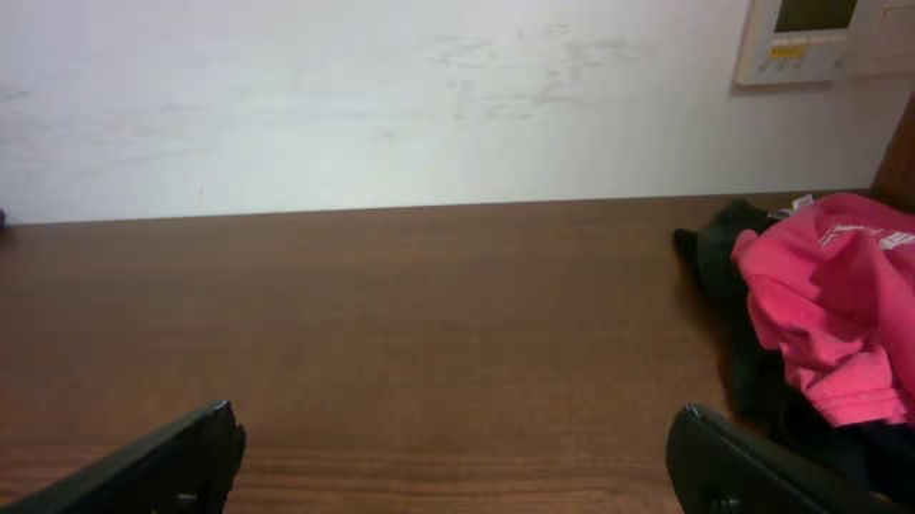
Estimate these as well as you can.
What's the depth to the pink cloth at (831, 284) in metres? 0.326 metres.
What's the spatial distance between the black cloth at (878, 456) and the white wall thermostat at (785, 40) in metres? 0.471 metres.
